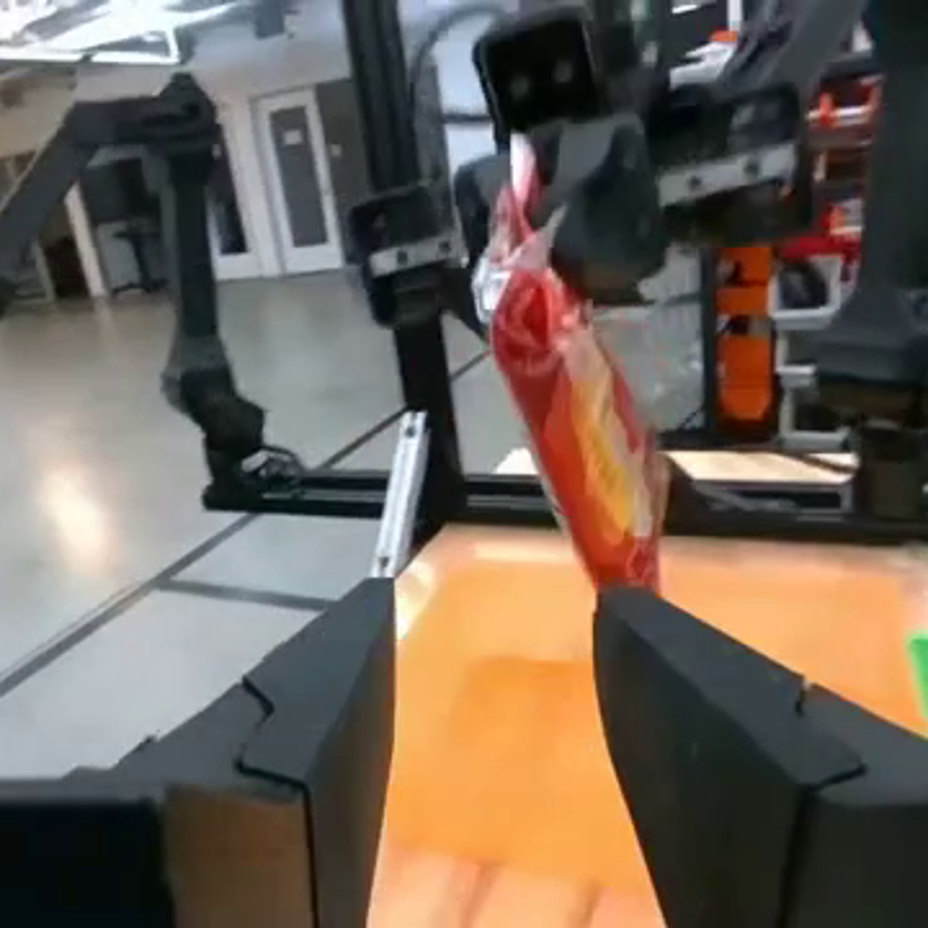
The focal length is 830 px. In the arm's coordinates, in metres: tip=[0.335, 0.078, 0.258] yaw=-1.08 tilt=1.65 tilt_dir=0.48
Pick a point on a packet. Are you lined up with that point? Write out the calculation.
Packet: at (583, 442)
Going straight down, the gripper lands: below the image
Gap right in the image ~ 0.034 m
Gap up in the image ~ 0.112 m
Image right, in the arm's axes = (cos(yaw), sin(yaw)) = (cos(-1.08), sin(-1.08)) = (0.471, -0.882)
Image up, in the arm's axes = (-sin(yaw), cos(yaw)) = (0.882, 0.471)
Move = gap right * image right + gap up * image up = 0.034 * (0.471, -0.882) + 0.112 * (0.882, 0.471) = (0.115, 0.023) m
Goal = tip + move = (0.335, 0.078) + (0.115, 0.023) = (0.450, 0.101) m
Length of the move = sqrt(0.115**2 + 0.023**2) = 0.117 m
Lined up (within 0.02 m)? 0.117 >= 0.02, so no
